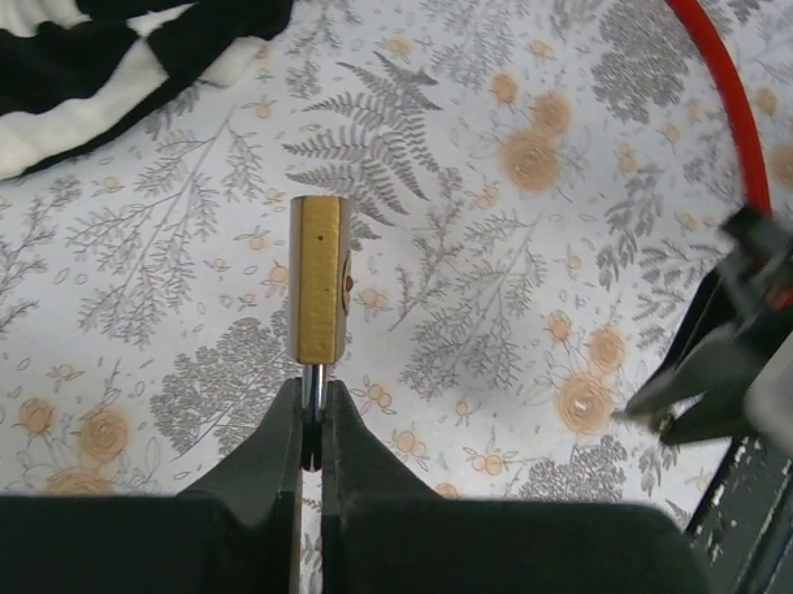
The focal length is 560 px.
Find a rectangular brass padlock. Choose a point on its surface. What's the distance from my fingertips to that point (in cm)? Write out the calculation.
Where the fingertips would meet: pixel (315, 388), depth ≈ 14.9 cm
Rectangular brass padlock: pixel (319, 213), depth ≈ 10.4 cm
Forward = object depth - fingertip depth = 10.4 - 14.9 = -4.5 cm
Right of the fingertips ≈ 0.1 cm
Down from the fingertips ≈ -3.8 cm
Straight-line distance = sqrt(forward^2 + right^2 + down^2) = sqrt((-4.5)^2 + 0.1^2 + (-3.8)^2) = 5.9 cm
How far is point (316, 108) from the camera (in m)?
0.370
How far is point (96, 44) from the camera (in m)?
0.327
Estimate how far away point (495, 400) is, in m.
0.366
